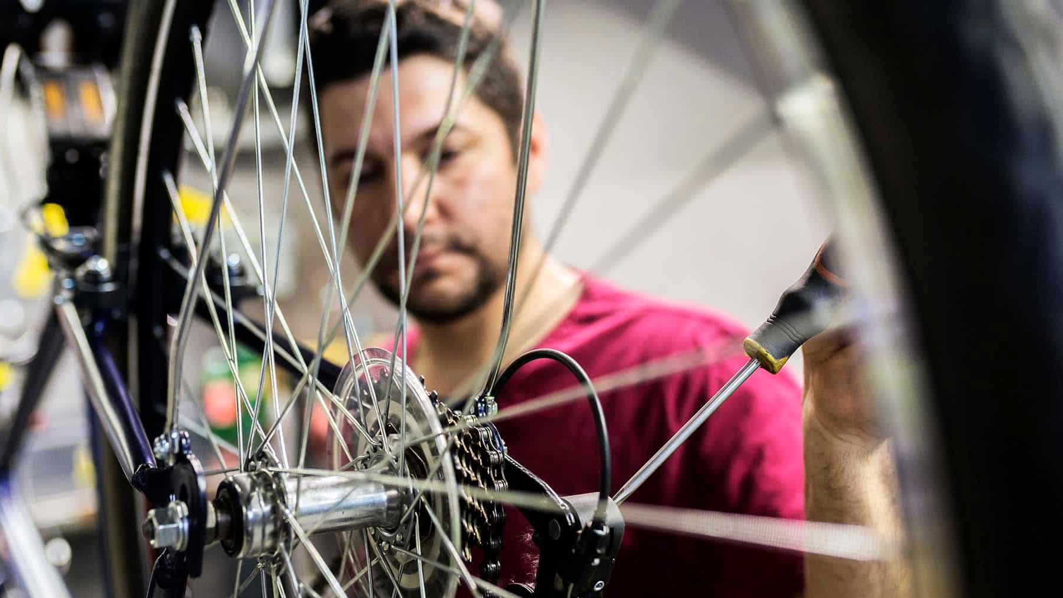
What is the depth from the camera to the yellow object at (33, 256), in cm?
184.8
